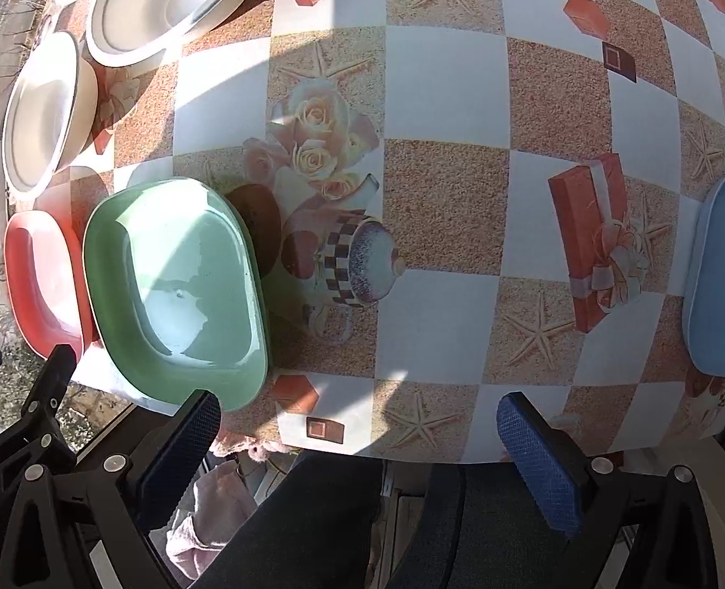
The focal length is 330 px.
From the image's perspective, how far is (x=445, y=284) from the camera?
19.8 centimetres

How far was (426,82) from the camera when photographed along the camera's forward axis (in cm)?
16.1

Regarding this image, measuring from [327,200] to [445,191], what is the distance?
0.069m

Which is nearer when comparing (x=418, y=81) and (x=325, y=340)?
(x=418, y=81)

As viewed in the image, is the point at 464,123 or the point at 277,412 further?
the point at 277,412

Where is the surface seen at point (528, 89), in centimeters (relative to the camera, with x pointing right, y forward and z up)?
(9.8, 15.1, 12.0)

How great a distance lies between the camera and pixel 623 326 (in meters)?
0.184

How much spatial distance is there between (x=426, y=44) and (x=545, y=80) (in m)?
0.074

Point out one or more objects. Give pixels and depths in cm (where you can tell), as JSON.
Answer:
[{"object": "green plate", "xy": [180, 289]}, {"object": "checkered tablecloth", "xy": [439, 89], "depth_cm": 16.1}]

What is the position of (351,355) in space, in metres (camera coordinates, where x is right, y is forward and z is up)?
(-0.007, 0.223, -0.041)

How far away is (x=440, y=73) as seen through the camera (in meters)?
0.158

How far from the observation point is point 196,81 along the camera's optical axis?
0.176m

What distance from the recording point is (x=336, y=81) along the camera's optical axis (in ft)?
0.550

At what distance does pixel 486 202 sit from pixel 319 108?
0.369 feet

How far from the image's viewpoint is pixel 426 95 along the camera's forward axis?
16.4 cm

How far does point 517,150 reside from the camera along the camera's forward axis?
0.165 m

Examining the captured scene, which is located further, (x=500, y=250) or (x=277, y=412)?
(x=277, y=412)

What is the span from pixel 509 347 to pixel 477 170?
4.48 inches
